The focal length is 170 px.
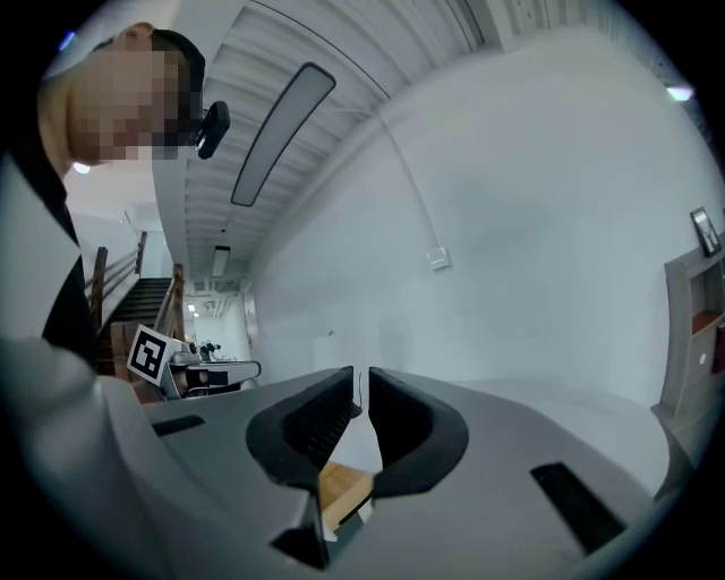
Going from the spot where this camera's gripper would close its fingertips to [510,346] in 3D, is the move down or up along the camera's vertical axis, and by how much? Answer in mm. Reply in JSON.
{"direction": "down", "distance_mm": 190}

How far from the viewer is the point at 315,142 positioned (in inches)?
46.47

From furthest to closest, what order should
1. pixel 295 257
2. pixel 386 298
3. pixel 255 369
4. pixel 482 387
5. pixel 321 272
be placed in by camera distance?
pixel 295 257 > pixel 321 272 > pixel 386 298 > pixel 482 387 > pixel 255 369

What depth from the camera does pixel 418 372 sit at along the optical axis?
0.817 meters

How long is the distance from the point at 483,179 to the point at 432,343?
803mm

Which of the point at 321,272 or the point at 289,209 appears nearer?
the point at 321,272

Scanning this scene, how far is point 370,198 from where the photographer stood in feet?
3.341

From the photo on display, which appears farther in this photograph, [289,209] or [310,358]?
[289,209]

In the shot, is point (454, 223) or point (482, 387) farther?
point (454, 223)

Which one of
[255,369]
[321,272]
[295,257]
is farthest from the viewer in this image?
[295,257]

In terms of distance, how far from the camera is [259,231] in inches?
89.98

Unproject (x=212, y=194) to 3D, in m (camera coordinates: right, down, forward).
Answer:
(-1.542, -0.960, 1.318)

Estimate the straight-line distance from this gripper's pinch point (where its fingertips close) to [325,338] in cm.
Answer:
55.6

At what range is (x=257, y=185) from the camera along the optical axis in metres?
1.080

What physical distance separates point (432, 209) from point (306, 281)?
1201 mm

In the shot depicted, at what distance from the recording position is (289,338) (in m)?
1.829

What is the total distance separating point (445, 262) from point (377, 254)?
16.11 inches

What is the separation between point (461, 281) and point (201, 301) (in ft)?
18.081

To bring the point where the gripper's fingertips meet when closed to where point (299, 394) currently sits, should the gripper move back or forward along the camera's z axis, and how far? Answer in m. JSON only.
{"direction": "back", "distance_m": 0.040}

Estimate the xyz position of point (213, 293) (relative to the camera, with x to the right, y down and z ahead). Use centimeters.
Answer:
(-376.8, 20.1, 359.4)

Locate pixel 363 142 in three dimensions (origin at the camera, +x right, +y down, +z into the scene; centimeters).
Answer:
(2.1, -107.7, 105.3)

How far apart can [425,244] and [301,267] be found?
119.1cm

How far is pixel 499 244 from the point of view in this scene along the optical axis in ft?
1.884

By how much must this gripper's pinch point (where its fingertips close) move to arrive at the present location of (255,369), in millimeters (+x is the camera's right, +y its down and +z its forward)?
(-153, 75, 115)

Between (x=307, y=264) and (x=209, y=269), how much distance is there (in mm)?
2989

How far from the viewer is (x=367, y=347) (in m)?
1.052

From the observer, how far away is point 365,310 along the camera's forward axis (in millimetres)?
1060
